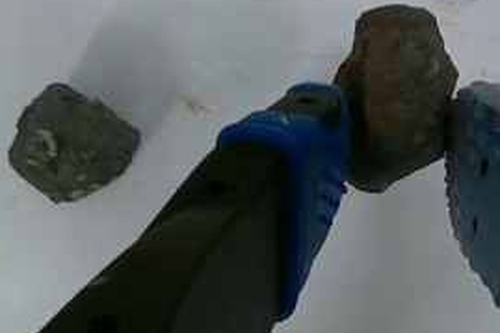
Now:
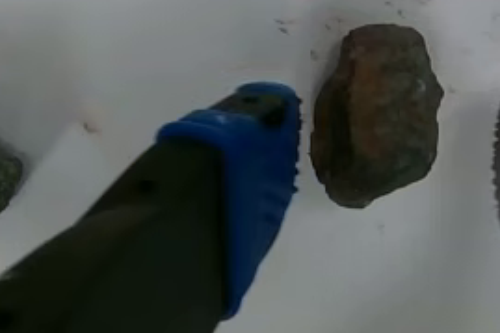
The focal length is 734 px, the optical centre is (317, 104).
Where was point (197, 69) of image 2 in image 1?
[285, 56]
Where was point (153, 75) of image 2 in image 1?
[249, 61]
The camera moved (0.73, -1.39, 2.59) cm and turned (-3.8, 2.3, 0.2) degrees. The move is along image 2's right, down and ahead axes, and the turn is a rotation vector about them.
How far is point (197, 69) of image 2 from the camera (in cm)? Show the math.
In image 1: (285, 56)
Lens distortion: small
Corrected for the turn = (285, 56) rotated by (3.8, -2.3, -0.2) degrees = (255, 7)
Disparity in y = 7 - 69 = -62 px
Pixels from centre = 7 - 104 = -97 px
Depth = (focal length · move down - pixels from centre · move ahead) / disparity = (734 · (-1.39) - (-97) · 2.59) / (-62) = (-1020.26 - (-251.23)) / (-62) = -769.03 / (-62) = 12.4 cm
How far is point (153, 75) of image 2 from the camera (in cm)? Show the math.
In image 1: (249, 61)
Lens distortion: small
Corrected for the turn = (249, 61) rotated by (3.8, -2.3, -0.2) degrees = (218, 12)
Disparity in x = 218 - 153 = 65 px
Pixels from centre = 218 - 317 = -99 px
Depth = (focal length · move right - pixels from centre · move ahead) / disparity = (734 · 0.73 - (-99) · 2.59) / 65 = (535.82 - (-256.41)) / 65 = 792.23 / 65 = 12.2 cm
